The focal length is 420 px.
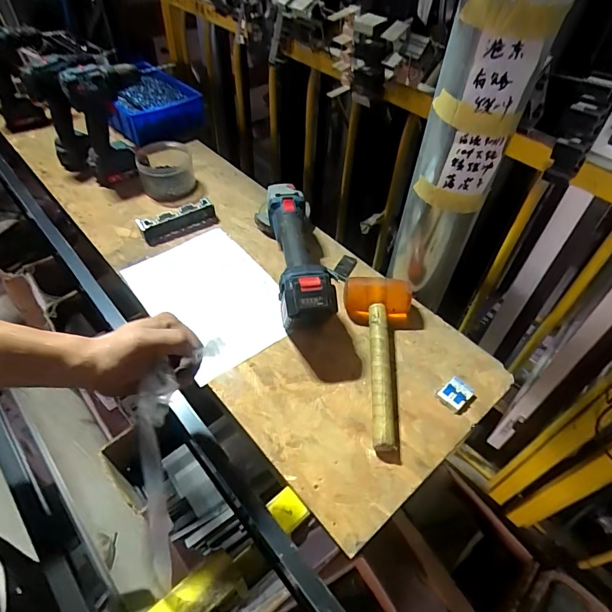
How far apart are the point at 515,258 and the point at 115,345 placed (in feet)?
2.519

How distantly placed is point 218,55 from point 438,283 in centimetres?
87.8

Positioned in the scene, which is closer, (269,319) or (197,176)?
(269,319)

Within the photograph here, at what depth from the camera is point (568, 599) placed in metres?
1.074

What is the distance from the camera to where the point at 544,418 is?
1104mm

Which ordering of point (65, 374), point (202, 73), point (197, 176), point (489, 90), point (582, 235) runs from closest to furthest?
point (65, 374), point (489, 90), point (582, 235), point (197, 176), point (202, 73)

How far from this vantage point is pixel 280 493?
533 millimetres

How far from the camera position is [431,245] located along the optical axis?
70.4 centimetres

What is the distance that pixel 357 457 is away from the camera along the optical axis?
0.563m

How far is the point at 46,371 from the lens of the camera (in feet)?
1.341

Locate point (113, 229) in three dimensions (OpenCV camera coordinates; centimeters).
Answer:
(-39.1, -15.5, 85.5)

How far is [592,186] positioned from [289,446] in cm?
62.2

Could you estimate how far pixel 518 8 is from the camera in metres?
0.444

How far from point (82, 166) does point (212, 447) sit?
2.550 ft

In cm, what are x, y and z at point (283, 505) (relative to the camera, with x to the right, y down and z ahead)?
(-2.8, 25.0, 52.7)

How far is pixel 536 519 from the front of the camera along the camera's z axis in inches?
46.18

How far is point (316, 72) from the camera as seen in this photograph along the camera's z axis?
0.995 meters

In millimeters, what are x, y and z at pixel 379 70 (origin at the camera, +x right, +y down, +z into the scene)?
(133, -425, 761)

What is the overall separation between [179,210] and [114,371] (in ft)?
1.700

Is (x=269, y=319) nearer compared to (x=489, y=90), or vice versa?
(x=489, y=90)

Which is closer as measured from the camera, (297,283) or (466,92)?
(466,92)

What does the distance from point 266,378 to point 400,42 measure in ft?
2.037

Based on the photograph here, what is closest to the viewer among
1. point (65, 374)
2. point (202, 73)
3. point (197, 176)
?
point (65, 374)
